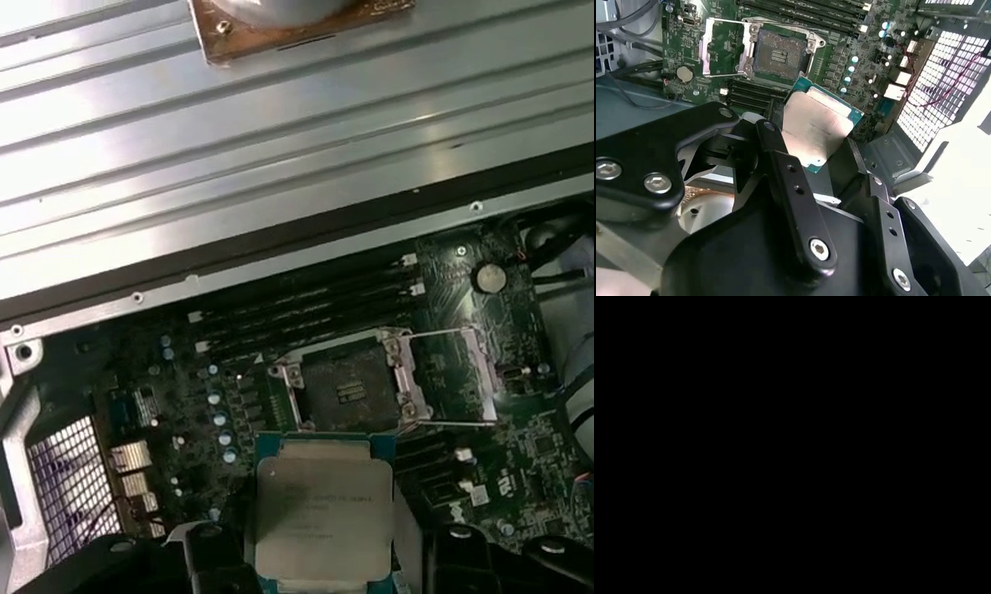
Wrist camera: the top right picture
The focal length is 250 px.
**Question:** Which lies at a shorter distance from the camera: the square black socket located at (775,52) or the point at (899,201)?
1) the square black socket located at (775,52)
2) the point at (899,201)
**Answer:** 2)

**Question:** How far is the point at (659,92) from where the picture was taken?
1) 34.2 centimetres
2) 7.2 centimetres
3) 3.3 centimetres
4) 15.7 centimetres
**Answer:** 1)

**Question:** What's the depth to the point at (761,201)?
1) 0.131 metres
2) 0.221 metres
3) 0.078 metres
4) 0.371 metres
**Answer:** 3)

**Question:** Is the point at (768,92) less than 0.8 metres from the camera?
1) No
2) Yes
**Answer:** 2)

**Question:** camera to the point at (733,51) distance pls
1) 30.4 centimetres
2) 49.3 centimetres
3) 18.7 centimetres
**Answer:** 1)

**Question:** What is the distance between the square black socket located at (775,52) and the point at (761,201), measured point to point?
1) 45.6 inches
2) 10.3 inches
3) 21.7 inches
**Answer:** 2)

